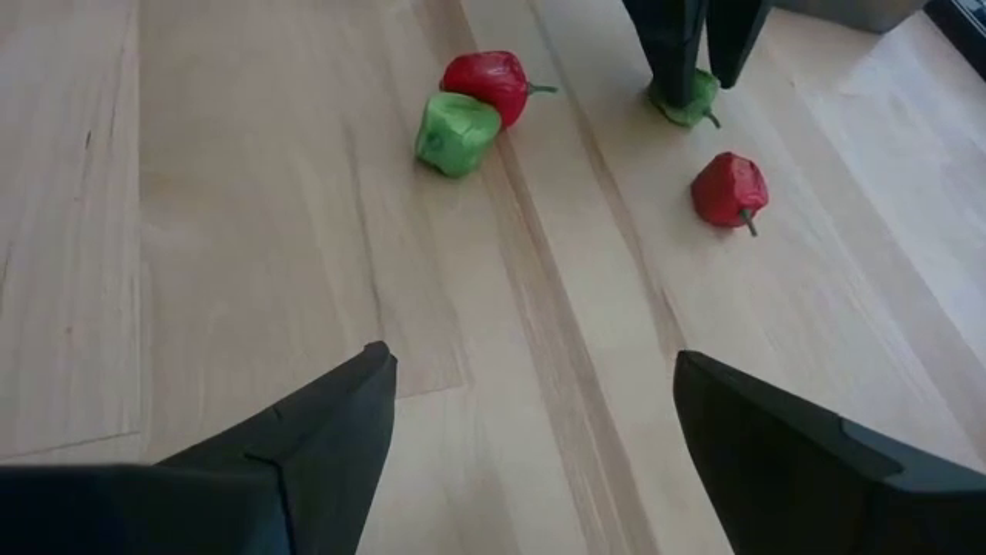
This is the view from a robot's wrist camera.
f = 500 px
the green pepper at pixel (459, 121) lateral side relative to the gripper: Left
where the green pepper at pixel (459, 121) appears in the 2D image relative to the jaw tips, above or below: Above
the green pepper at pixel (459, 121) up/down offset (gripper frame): Up by 0.046 metres
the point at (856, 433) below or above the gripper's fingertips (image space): Below
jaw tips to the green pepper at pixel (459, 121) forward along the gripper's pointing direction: 0.101 metres
